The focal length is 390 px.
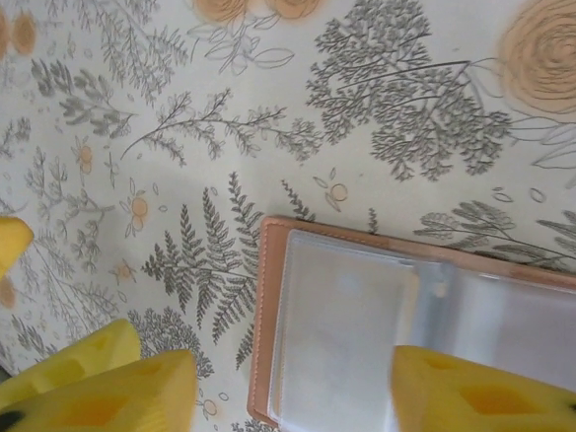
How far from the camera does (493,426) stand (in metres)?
0.059

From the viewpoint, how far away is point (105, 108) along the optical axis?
0.233 meters

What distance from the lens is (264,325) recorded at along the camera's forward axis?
18.9 cm

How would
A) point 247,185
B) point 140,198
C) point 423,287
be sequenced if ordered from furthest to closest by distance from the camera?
point 140,198 → point 247,185 → point 423,287

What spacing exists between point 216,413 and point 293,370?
0.206 ft

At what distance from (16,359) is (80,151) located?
0.666ft

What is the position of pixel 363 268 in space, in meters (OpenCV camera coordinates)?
(0.032, 0.022, 0.162)

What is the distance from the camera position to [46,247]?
0.281m

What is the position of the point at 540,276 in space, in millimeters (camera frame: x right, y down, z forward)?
(87, 21, 131)

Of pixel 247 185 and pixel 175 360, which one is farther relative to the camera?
pixel 247 185

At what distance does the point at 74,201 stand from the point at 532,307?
265 mm

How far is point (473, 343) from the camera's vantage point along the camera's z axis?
14.4 centimetres

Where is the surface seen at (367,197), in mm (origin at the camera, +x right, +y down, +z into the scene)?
(33, -8, 159)

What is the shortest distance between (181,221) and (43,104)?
147mm

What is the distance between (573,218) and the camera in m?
0.125

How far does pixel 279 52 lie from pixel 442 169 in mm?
87

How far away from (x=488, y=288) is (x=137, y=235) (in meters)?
0.188

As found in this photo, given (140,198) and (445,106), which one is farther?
(140,198)

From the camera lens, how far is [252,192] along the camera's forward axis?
0.187 m

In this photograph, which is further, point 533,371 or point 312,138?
point 312,138

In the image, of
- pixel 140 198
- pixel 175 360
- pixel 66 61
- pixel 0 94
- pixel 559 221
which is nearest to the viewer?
pixel 175 360

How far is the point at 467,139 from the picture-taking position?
13.9 cm

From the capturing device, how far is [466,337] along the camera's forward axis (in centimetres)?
14.5
